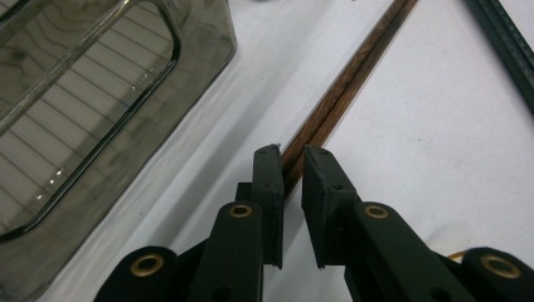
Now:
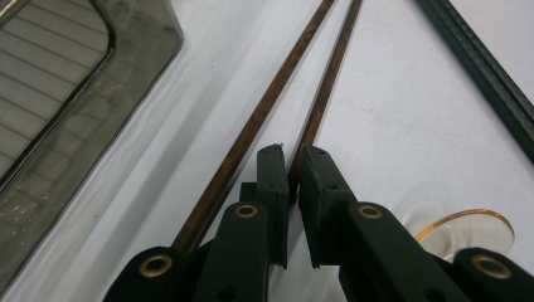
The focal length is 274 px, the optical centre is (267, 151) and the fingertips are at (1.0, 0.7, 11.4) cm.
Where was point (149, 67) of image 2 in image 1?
[203, 74]
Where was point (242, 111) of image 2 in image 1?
[288, 126]
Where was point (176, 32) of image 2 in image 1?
[231, 41]
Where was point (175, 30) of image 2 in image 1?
[230, 40]
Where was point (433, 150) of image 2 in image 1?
[482, 189]
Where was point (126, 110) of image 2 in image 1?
[178, 114]
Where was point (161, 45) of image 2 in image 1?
[216, 54]
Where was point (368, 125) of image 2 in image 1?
[415, 155]
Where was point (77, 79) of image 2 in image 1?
[144, 86]
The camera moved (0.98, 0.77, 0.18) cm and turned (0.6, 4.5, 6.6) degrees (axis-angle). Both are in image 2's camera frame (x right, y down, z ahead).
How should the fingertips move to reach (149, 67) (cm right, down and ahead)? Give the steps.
In image 1: (203, 74)
Lens distortion: small
Without the rotation = (203, 74) rotated by (-0.6, -4.5, -6.6) degrees = (172, 85)
Shift in x = 172 - 149 = 23 px
Pixels from centre = 172 - 267 = -95 px
Depth = (focal length × move right - pixels from centre × move ahead) / shift = (274 × 0.98 - (-95) × 0.18) / 23 = (268.52 - (-17.1)) / 23 = 285.62 / 23 = 12.4 cm
Right of the camera = (x - centre x) × depth / focal length = (149 - 267) × 12.4 / 274 = -5.3 cm
Down from the camera = (y - centre y) × depth / focal length = (67 - 151) × 12.4 / 274 = -3.8 cm
From the fingertips = (right, down, depth) - fingertips = (-5.3, -3.8, 12.4) - (1.0, 0.7, 11.4) = (-6.3, -4.5, 1.0) cm
Would closing now pinch that exact spot? no
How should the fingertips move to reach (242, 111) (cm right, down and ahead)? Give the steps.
In image 1: (288, 126)
Lens distortion: small
Without the rotation = (288, 126) rotated by (-0.6, -4.5, -6.6) degrees = (264, 128)
Shift in x = 264 - 242 = 22 px
Pixels from centre = 264 - 267 = -3 px
Depth = (focal length × move right - pixels from centre × move ahead) / shift = (274 × 0.98 - (-3) × 0.18) / 22 = (268.52 - (-0.54)) / 22 = 269.06 / 22 = 12.2 cm
Right of the camera = (x - centre x) × depth / focal length = (242 - 267) × 12.2 / 274 = -1.1 cm
Down from the camera = (y - centre y) × depth / focal length = (111 - 151) × 12.2 / 274 = -1.8 cm
From the fingertips = (right, down, depth) - fingertips = (-1.1, -1.8, 12.2) - (1.0, 0.7, 11.4) = (-2.1, -2.5, 0.8) cm
Would closing now pinch that exact spot? no
